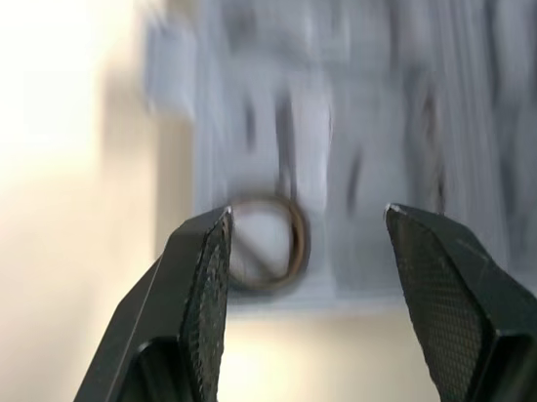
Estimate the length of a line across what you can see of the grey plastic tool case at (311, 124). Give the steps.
Actual span ≈ 13.8 cm
Endpoints: (195, 136), (492, 106)
Span in the image = √((492 − 195)² + (136 − 106)²) = 299 px
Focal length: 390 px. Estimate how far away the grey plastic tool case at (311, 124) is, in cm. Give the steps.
Depth = focal length × actual span ÷ span in the image = 390 × 13.8 ÷ 299 = 18.0 cm
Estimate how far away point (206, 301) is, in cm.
6.9
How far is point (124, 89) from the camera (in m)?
0.163
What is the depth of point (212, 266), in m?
0.075
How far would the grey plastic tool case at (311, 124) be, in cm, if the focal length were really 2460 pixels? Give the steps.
Depth = focal length × actual span ÷ span in the image = 2460 × 13.8 ÷ 299 = 113.5 cm
